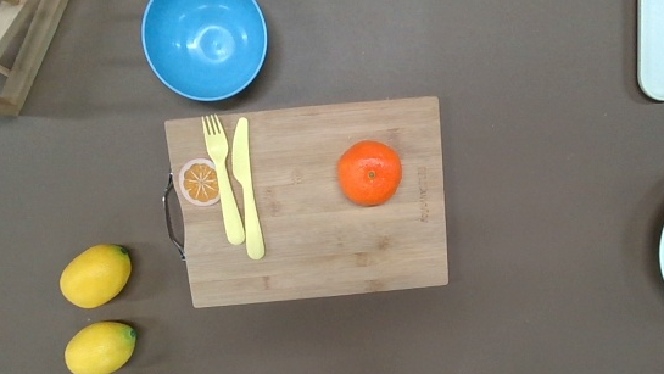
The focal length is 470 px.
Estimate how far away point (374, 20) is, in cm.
56.2
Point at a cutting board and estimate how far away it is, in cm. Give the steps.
Location: (333, 246)
Endpoints: (182, 213), (443, 190)
Size in pixels = √((443 - 182)² + (213 - 190)²) = 262 px
Actual size ≈ 32.3 cm
Depth = focal length · actual size / size in pixels = 470 · 32.3 / 262 = 57.9 cm
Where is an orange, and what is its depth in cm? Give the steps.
Location: (370, 166)
Endpoints: (369, 140), (369, 205)
Size in pixels = 205 - 140 = 65 px
Actual size ≈ 7.3 cm
Depth = focal length · actual size / size in pixels = 470 · 7.3 / 65 = 52.8 cm
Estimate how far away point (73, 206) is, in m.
0.587
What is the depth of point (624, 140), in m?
0.596
